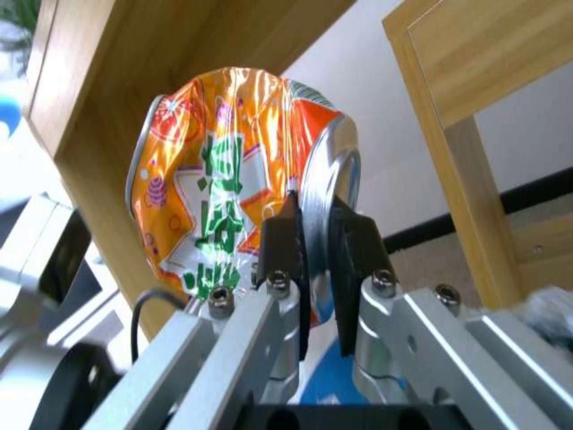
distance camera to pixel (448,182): 28.2 centimeters.
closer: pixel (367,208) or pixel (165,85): Pixel (165,85).
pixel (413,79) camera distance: 27.0 centimeters.
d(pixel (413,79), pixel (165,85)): 70.3 centimeters.
